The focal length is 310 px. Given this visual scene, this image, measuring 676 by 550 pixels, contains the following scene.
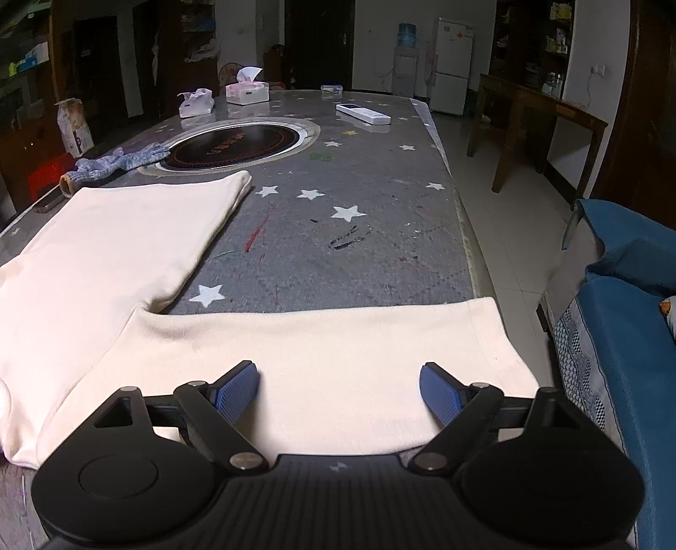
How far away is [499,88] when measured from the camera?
164.8cm

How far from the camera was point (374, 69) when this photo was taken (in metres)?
3.793

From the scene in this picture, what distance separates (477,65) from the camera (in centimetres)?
325.5

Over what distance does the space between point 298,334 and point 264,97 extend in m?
0.791

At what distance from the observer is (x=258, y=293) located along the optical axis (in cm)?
20.6

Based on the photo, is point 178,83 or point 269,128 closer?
point 269,128

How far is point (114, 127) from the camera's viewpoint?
3227 mm

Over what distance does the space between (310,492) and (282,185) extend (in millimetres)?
322

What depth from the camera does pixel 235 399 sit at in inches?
4.19

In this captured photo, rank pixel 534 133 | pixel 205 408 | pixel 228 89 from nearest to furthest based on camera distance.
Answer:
pixel 205 408
pixel 228 89
pixel 534 133

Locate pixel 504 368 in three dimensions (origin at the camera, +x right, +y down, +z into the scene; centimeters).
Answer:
(9.1, 4.1, 15.1)

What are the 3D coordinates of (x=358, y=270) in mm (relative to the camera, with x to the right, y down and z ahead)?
(14, -16, 226)

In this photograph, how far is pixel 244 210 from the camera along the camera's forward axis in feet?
0.941

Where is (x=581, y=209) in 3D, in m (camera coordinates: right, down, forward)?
(0.806, -0.275, 0.780)

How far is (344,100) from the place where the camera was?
2.394 ft

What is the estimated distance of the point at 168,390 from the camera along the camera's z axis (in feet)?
0.463

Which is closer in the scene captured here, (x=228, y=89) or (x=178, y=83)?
(x=228, y=89)

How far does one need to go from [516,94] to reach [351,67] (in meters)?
3.341

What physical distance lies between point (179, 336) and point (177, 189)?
0.218 metres

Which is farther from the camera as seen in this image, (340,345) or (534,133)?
(534,133)

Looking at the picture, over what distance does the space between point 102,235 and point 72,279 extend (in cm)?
6.5

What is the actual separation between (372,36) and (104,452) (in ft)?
16.717

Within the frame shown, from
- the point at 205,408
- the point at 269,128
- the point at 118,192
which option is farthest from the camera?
the point at 269,128
